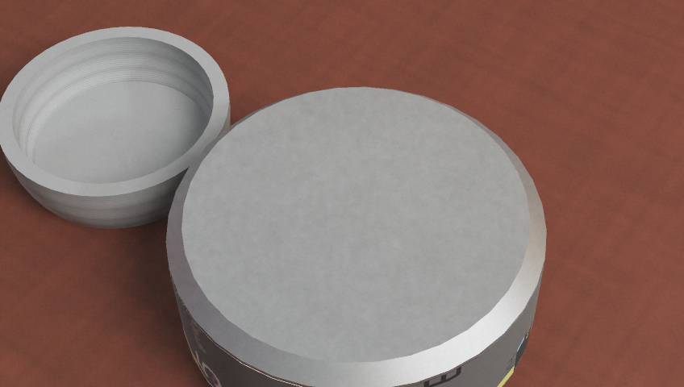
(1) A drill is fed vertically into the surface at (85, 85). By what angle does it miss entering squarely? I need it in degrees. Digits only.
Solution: 72
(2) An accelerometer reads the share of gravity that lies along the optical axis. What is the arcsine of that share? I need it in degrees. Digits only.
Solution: 51
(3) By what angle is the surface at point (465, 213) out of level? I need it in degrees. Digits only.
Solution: 0
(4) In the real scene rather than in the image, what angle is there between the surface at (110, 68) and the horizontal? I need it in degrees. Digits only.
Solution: 77
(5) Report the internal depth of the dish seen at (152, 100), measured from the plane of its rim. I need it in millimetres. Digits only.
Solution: 15
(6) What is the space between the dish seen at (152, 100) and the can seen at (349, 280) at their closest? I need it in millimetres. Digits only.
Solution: 8
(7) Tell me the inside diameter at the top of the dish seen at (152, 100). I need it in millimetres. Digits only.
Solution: 52
